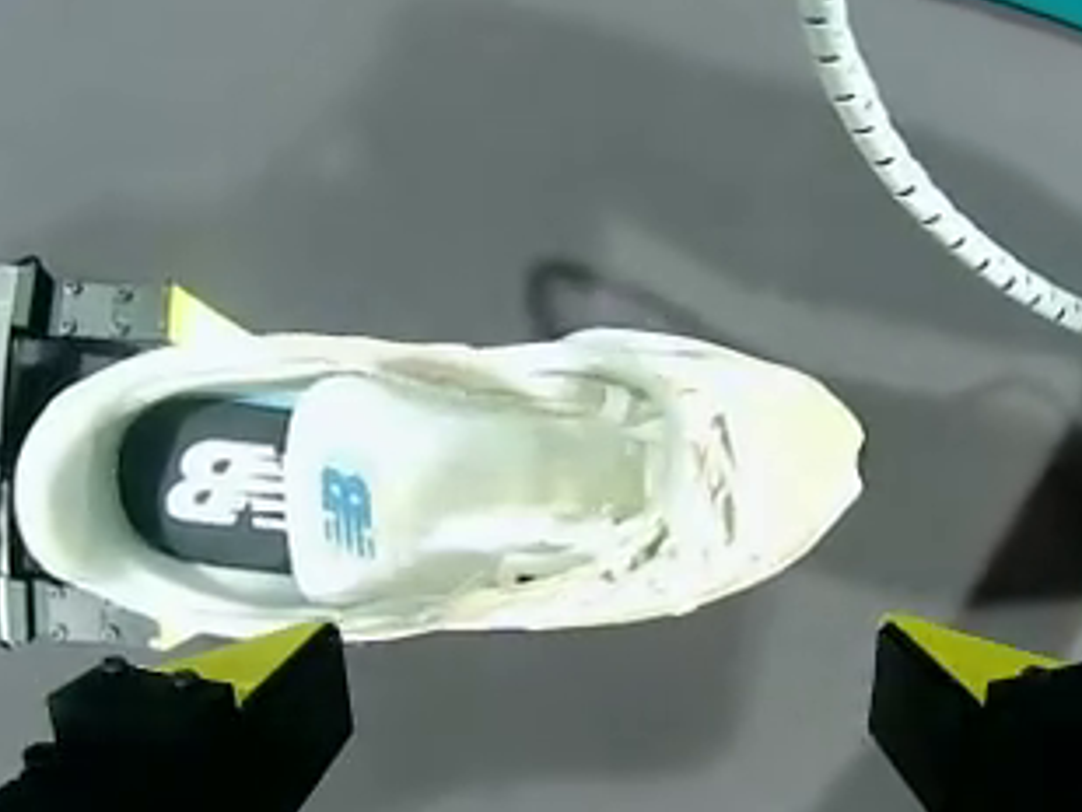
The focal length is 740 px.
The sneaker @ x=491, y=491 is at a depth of 20.8 cm.
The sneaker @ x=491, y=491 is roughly 8.1 cm across.
